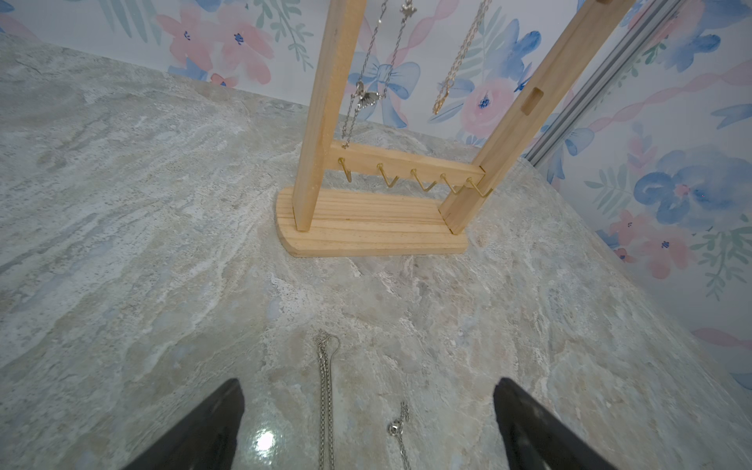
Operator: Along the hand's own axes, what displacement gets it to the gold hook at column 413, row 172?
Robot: 0.045 m to the right, 0.023 m up, 0.210 m forward.
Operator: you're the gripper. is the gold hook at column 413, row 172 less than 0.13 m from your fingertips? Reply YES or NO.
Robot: NO.
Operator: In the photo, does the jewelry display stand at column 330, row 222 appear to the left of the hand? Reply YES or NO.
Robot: YES.
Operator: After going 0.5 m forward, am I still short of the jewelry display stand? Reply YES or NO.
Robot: NO.
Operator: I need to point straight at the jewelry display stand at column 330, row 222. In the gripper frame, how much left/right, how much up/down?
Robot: 0.044 m to the left, 0.027 m down.
